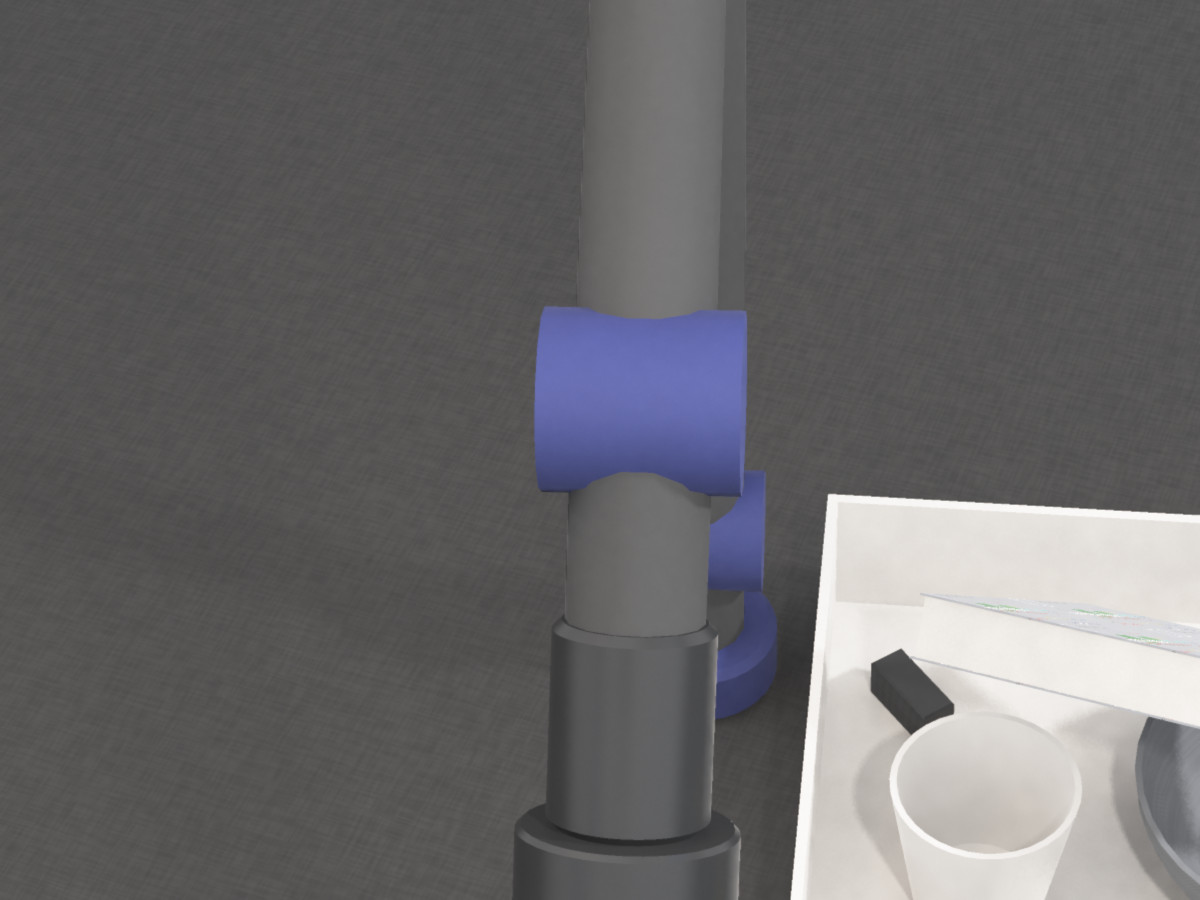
- Depth estimate for the block at column 908, row 692, please. A rough figure will do.
- Around 1.6 meters
- From the camera's point of view, which is nearer: the surface at column 609, row 182 or the cup at column 983, row 807?
- The surface at column 609, row 182
- I need to know: is the surface at column 215, row 398 over 2.8 meters from the camera?
- No
- Tell me: the surface at column 326, row 3 or the surface at column 498, row 515, which is nearer the camera?
- The surface at column 498, row 515
- Compare the depth of the surface at column 1066, row 77 and the surface at column 1011, row 821. Which is farther?
- The surface at column 1066, row 77
- How far into the scene is the surface at column 895, row 544, counting from the camera? A rough figure will do.
- Around 1.7 meters
